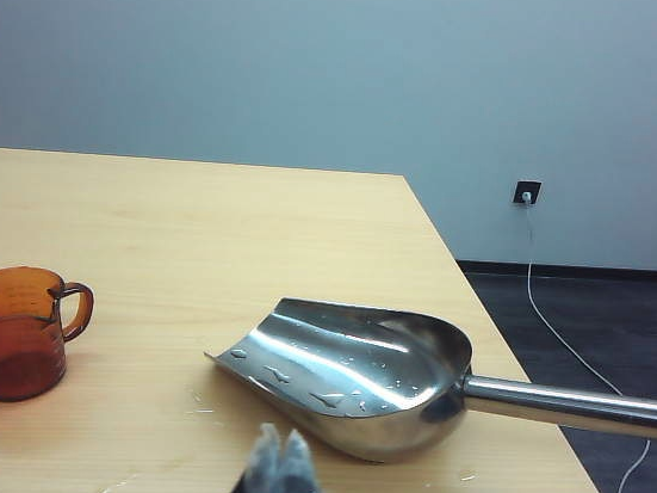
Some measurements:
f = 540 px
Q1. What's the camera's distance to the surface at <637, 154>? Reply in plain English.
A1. Roughly 2.03 m from the viewpoint.

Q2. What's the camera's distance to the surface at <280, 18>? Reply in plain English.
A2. Roughly 1.67 m from the viewpoint.

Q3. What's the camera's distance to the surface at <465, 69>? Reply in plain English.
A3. Roughly 1.82 m from the viewpoint.

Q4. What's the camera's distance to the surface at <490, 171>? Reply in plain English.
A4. Roughly 2.00 m from the viewpoint.

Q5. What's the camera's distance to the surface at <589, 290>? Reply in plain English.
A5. Roughly 2.20 m from the viewpoint.

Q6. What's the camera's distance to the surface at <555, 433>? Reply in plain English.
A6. Roughly 0.34 m from the viewpoint.

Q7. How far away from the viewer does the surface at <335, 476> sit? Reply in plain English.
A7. The surface at <335, 476> sits about 0.30 m away.

